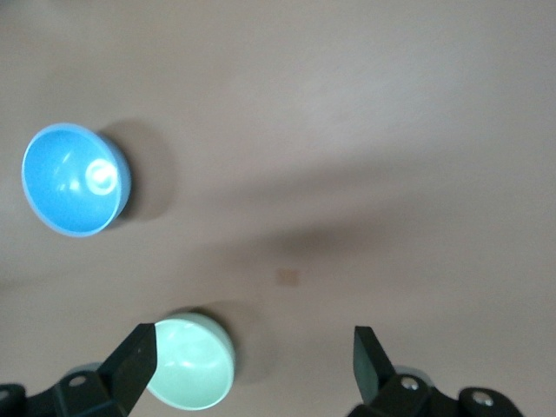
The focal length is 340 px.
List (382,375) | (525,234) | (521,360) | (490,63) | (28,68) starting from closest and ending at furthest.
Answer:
(382,375), (490,63), (525,234), (521,360), (28,68)

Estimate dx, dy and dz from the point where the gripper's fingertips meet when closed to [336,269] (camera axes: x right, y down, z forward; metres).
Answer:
(0.082, 0.016, 0.261)

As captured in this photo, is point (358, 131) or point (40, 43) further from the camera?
point (40, 43)

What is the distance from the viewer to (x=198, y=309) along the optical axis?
47.4cm

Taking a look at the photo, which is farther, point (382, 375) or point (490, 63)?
point (490, 63)

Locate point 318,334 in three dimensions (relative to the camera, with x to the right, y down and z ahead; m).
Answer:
(0.051, 0.168, 0.449)

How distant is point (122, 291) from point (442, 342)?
444mm

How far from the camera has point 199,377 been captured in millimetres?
462

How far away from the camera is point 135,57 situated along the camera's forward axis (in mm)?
411

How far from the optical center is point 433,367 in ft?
1.413

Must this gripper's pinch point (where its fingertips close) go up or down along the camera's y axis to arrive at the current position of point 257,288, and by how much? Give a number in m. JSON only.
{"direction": "down", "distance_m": 0.046}

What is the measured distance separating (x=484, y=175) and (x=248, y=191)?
0.271 m

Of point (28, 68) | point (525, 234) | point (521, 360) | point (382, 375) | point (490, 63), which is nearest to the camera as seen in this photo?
point (382, 375)

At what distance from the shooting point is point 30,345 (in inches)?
21.39

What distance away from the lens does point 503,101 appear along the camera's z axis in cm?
35.2

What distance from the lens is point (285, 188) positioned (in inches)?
16.27

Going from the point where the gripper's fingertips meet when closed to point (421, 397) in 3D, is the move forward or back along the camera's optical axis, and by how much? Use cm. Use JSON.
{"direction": "back", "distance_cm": 6.7}

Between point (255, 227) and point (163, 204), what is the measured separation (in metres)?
0.128

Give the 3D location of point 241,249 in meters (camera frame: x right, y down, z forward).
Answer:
(-0.050, 0.052, 0.441)

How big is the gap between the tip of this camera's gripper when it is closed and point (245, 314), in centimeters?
31.1

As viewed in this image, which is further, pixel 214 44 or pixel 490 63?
pixel 214 44

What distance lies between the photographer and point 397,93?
0.368m

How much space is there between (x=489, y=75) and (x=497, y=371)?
354 mm

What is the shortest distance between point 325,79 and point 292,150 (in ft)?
0.289

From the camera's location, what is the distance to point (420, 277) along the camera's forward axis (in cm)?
40.8

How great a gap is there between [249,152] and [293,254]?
13.9cm

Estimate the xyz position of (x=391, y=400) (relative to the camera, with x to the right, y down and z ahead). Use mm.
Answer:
(32, 55, 96)
